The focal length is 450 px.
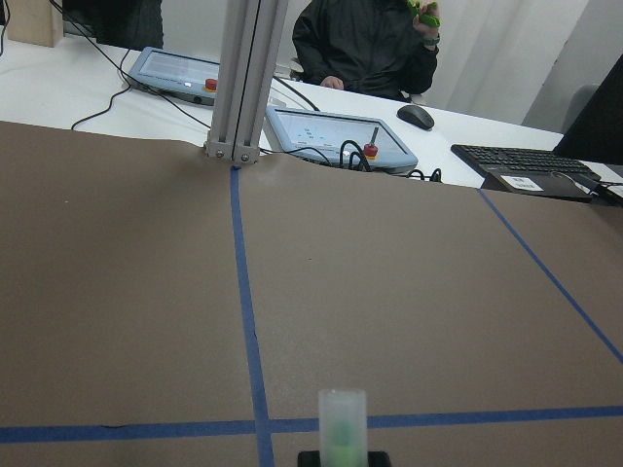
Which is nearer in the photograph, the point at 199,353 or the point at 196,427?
the point at 196,427

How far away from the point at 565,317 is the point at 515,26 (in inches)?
82.56

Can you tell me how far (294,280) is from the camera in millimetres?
443

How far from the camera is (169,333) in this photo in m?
0.357

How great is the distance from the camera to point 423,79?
1841mm

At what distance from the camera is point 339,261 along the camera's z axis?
0.485 metres

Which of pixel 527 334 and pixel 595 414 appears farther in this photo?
pixel 527 334

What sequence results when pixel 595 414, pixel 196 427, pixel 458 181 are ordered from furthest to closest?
pixel 458 181, pixel 595 414, pixel 196 427

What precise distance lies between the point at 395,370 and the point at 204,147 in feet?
1.213

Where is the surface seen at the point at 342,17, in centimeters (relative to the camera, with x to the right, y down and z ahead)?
(11.8, -84.3, 174.9)

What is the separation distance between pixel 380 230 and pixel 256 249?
0.553ft

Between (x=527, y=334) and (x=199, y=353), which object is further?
(x=527, y=334)

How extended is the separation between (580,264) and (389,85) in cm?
137.0

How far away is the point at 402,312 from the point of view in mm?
445

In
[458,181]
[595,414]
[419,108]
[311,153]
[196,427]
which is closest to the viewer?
[196,427]

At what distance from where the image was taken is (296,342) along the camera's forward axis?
1.250 feet

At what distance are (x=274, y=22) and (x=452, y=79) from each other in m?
2.212

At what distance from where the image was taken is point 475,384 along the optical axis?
1.295 feet

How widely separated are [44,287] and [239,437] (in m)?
0.199

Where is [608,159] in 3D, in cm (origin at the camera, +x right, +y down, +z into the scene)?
(60.0, -15.4, 90.8)

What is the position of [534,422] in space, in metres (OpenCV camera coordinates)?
(0.187, 0.157, 0.378)

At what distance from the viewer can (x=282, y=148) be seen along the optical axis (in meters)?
0.863

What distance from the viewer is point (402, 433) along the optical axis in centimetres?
33.8
